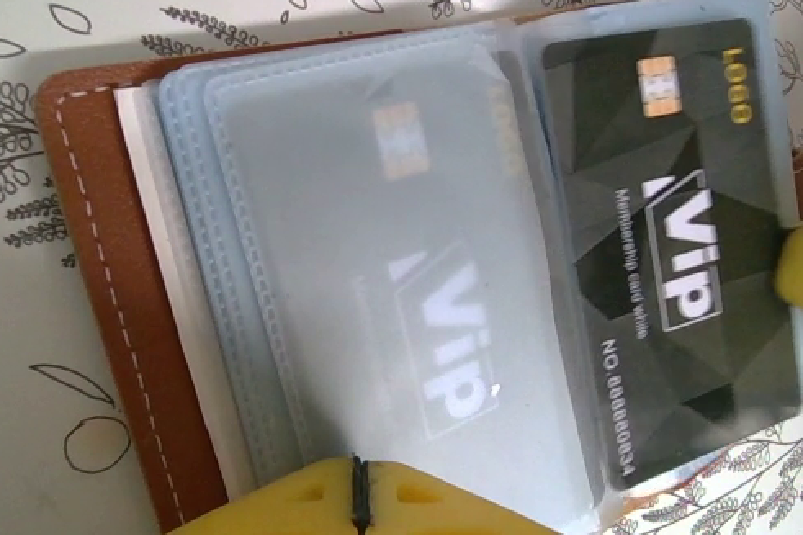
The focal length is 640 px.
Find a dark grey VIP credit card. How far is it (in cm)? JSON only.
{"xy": [656, 116], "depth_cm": 12.1}
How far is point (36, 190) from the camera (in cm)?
8.4
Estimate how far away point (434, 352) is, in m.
0.100
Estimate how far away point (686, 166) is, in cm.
12.4
